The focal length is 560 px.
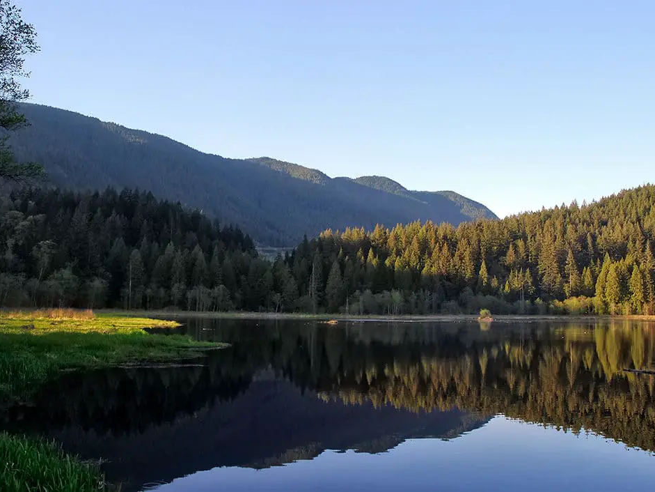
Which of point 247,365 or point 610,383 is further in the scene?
point 247,365

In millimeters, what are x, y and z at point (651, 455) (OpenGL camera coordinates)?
(12310, -7953, -21157)

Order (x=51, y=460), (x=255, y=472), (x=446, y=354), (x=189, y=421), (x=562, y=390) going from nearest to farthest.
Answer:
(x=51, y=460) < (x=255, y=472) < (x=189, y=421) < (x=562, y=390) < (x=446, y=354)

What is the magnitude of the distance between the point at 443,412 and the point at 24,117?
24.6m

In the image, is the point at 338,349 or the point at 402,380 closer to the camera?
the point at 402,380

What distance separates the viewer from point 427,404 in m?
30.7

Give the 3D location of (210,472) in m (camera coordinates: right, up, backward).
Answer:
(-3.83, -7.40, -18.54)

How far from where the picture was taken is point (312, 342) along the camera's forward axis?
2721 inches

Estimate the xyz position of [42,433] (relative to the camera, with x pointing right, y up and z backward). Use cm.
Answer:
(-1047, -688, -2094)

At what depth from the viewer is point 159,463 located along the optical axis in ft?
62.8

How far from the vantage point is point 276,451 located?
21513mm

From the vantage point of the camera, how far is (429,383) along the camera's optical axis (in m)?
37.5

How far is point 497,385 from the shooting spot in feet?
120

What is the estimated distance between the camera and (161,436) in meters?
22.6

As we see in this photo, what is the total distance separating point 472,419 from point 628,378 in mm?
17337

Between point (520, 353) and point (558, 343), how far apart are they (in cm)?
1373

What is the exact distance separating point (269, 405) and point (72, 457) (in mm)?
14084

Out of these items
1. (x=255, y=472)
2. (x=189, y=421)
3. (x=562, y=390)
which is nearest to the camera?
(x=255, y=472)

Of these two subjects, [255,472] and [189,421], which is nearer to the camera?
[255,472]

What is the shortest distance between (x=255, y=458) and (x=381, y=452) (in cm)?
475

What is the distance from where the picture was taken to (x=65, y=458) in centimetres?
1622

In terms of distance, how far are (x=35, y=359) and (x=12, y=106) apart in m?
13.7

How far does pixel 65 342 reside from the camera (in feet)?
128
